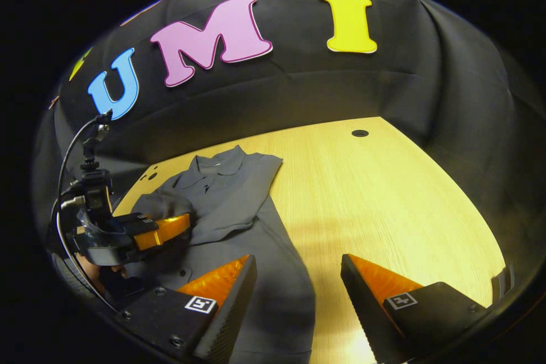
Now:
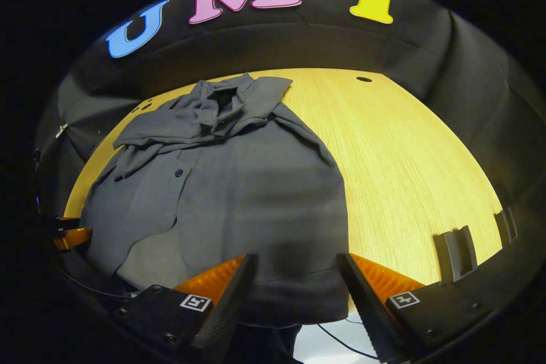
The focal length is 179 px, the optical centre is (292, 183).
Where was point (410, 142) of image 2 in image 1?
[405, 229]
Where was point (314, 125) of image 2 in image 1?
[298, 225]
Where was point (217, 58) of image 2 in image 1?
[209, 126]
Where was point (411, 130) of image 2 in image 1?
[410, 207]
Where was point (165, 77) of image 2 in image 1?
[164, 145]
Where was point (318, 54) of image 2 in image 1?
[308, 110]
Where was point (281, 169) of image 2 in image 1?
[263, 285]
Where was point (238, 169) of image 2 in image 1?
hidden
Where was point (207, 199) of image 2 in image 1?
hidden
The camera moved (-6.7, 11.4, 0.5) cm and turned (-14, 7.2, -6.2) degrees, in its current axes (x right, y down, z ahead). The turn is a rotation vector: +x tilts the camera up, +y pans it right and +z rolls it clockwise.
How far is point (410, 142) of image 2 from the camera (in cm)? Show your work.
In image 1: (405, 229)
Lens distortion: too large to triangulate
Depth: about 25.0 cm
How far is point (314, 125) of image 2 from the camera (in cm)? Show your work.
In image 1: (298, 225)
Lens distortion: too large to triangulate
Depth: about 28.5 cm
